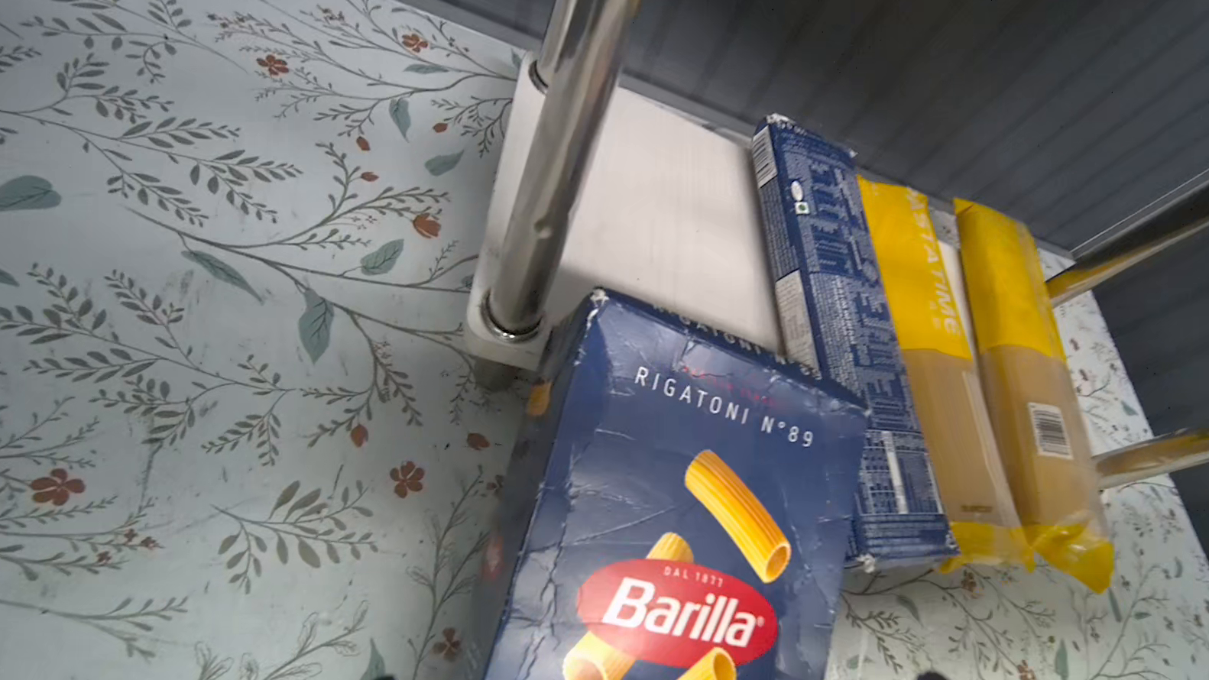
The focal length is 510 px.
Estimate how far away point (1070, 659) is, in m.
0.43
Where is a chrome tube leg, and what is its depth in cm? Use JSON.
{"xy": [565, 147], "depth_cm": 16.5}
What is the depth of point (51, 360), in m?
0.22
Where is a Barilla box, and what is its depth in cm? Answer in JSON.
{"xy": [841, 341], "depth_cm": 29.0}
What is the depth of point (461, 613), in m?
0.25
